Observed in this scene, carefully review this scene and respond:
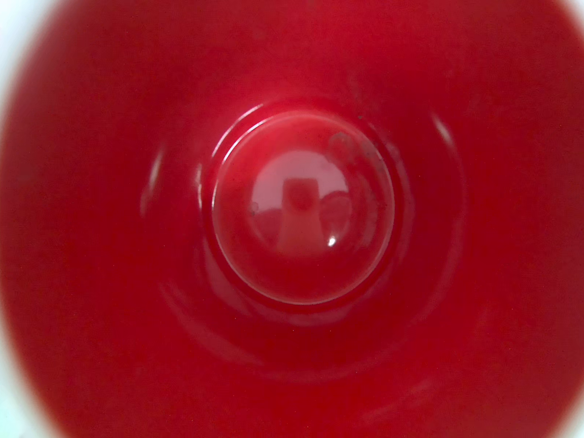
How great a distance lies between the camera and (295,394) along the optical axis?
0.068 meters

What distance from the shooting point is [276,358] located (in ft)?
0.272

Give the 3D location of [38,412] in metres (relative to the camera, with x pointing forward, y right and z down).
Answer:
(0.041, -0.040, 0.028)

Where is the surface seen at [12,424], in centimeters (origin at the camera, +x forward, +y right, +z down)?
(3.8, -4.0, 2.8)

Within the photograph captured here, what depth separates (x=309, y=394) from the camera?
0.067 meters

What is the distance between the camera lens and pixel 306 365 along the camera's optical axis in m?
0.078

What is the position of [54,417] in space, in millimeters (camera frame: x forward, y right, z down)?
(43, -38, 30)

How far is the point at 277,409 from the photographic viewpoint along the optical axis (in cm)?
6.3

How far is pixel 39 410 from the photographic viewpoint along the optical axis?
4.1 centimetres

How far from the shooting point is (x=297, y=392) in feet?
0.224

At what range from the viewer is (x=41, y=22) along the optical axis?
0.040 meters

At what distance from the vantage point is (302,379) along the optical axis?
7.3 cm
